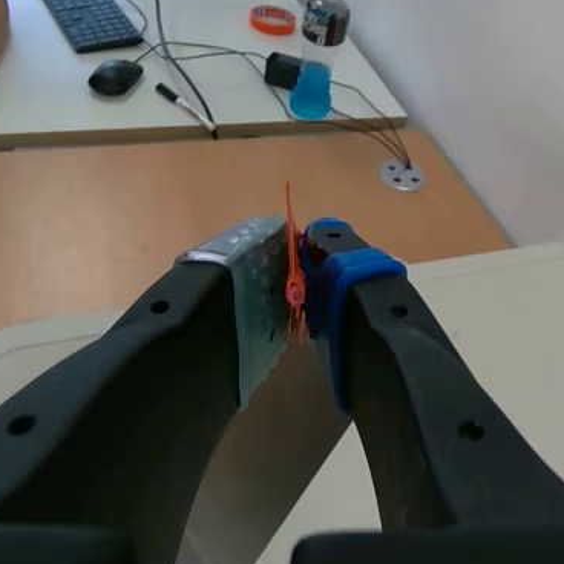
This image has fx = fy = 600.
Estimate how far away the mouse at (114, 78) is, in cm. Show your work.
Physical size ≈ 7.5 cm
Opposite edges: (89, 78), (141, 78)
Apparent size = 141 - 89 = 52 px
Depth = focal length · physical size / apparent size = 600 · 7.5 / 52 = 86.5 cm
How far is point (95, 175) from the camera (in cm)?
79.7
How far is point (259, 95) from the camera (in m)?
0.988
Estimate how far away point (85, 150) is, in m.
0.824
